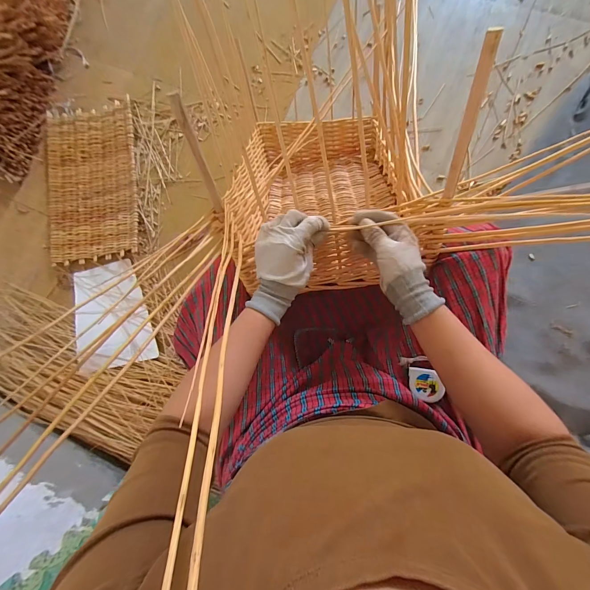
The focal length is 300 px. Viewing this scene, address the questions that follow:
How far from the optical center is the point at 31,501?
64.3 cm

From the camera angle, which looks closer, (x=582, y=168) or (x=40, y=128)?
(x=582, y=168)

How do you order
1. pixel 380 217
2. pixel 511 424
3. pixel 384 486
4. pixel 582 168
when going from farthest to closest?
1. pixel 582 168
2. pixel 380 217
3. pixel 511 424
4. pixel 384 486

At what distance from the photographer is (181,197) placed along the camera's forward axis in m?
1.020

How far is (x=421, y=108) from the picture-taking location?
927 mm

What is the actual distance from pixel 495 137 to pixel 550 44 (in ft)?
1.056

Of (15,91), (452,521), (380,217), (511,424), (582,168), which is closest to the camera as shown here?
(452,521)

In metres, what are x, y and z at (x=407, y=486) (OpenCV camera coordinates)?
(0.083, 0.141, 0.220)

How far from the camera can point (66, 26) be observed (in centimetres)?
105.8

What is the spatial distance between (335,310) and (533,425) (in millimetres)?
442

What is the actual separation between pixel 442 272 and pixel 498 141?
68.2cm

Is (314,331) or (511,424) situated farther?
(314,331)

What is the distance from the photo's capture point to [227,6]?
102.2 centimetres

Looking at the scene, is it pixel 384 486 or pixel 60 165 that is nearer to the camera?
pixel 384 486

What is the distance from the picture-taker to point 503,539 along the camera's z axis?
0.184 meters

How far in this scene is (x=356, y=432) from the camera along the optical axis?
27.7 cm

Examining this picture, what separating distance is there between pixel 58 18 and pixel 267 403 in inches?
57.14

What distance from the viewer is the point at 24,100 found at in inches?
39.07

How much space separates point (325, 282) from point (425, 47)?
3.032ft

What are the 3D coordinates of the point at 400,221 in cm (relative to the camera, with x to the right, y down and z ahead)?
(15.0, -10.4, 42.2)

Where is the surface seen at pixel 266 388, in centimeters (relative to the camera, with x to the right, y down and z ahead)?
(-5.0, 16.3, 52.0)

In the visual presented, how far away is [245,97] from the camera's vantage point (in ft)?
3.140

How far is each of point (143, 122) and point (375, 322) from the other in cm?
101.0
